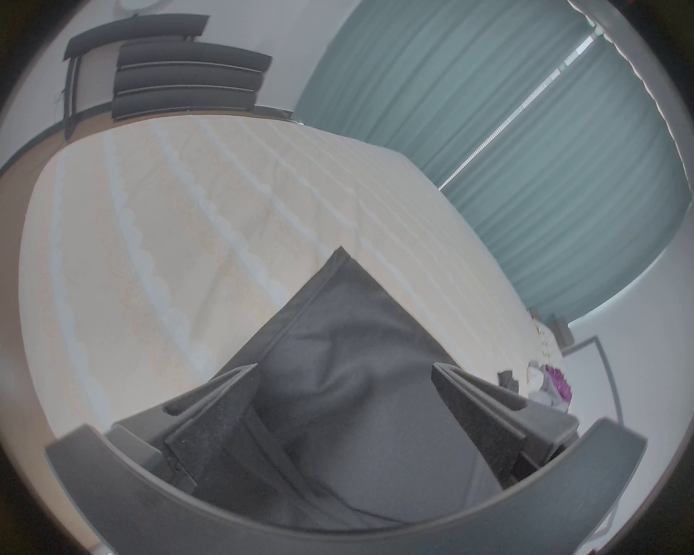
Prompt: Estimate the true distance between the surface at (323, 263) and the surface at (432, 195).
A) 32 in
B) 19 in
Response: A) 32 in

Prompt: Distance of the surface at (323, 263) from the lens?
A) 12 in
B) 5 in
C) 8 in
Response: C) 8 in

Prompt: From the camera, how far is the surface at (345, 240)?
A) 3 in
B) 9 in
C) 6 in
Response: B) 9 in

